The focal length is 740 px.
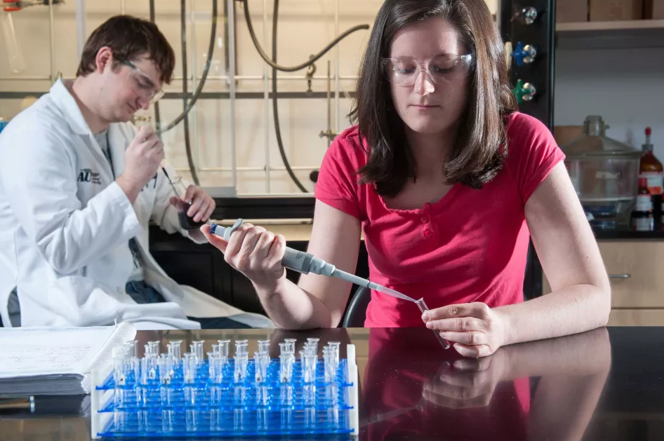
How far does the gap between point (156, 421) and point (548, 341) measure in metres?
0.61

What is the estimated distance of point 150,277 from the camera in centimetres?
219

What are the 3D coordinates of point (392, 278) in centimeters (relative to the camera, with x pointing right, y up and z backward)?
(11, -11, -137)

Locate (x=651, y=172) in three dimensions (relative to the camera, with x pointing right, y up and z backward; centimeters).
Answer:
(120, 18, -280)

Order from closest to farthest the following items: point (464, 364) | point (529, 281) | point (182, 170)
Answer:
1. point (464, 364)
2. point (529, 281)
3. point (182, 170)

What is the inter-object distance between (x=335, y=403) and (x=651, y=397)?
378 mm

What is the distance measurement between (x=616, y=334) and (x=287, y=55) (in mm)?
2757

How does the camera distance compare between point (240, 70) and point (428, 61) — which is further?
point (240, 70)

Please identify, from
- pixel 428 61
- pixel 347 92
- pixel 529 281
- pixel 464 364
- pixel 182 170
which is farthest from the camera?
pixel 347 92

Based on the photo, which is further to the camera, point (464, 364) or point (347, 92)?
point (347, 92)

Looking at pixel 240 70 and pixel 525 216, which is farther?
pixel 240 70

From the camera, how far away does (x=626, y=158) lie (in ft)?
8.76

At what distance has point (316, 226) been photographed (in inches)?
54.7

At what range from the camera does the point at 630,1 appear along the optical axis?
105 inches

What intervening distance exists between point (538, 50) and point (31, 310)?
5.89ft

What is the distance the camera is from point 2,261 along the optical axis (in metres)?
1.97

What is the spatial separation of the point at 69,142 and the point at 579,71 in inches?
80.5

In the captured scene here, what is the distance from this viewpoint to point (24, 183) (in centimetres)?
181

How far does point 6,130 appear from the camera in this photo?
6.42 feet

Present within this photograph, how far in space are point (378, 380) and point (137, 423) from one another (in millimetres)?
315

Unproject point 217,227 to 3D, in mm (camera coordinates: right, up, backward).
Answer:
(-163, -10, -1062)

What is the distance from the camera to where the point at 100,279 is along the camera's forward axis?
197 centimetres

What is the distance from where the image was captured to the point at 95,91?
80.7 inches
